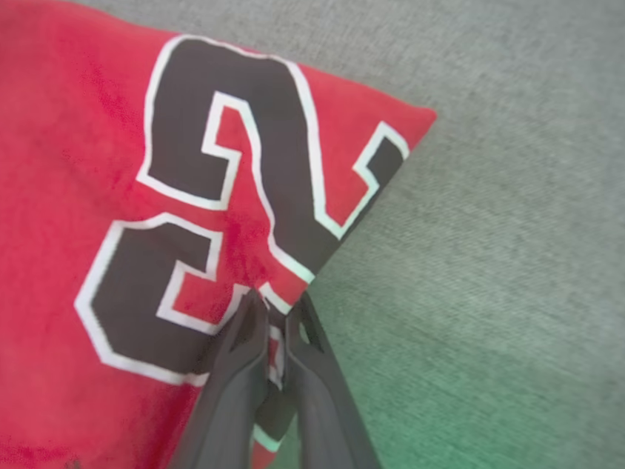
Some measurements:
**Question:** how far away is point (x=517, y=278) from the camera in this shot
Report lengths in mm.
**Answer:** 105 millimetres

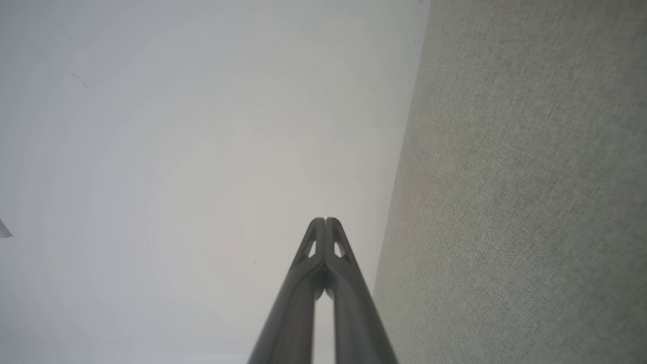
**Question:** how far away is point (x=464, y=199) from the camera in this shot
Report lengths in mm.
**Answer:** 205 millimetres

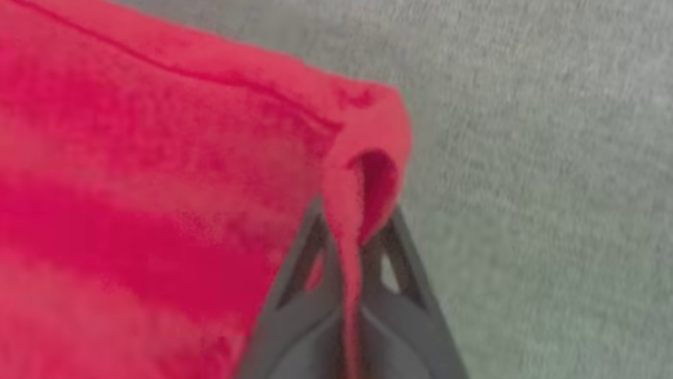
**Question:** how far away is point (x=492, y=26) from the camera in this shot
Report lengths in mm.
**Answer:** 159 millimetres

